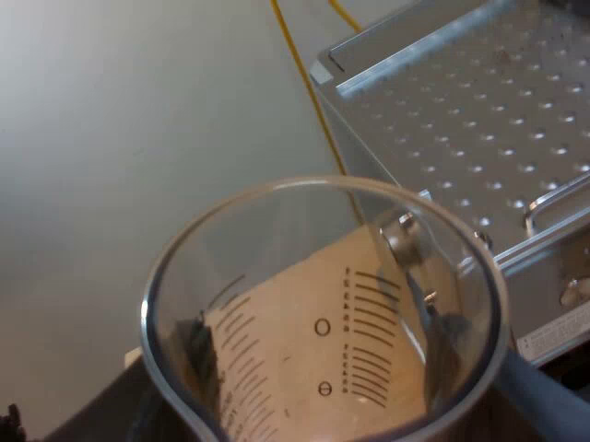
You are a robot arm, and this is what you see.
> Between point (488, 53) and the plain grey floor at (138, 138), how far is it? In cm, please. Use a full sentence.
The plain grey floor at (138, 138) and point (488, 53) are 84.1 centimetres apart.
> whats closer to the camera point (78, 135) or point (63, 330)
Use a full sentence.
Comparing point (78, 135) with point (63, 330), the nearer to the camera is point (78, 135).
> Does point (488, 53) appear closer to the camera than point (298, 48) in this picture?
yep
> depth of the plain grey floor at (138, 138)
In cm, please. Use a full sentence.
From where the picture was taken, the plain grey floor at (138, 138) is about 108.2 centimetres away.
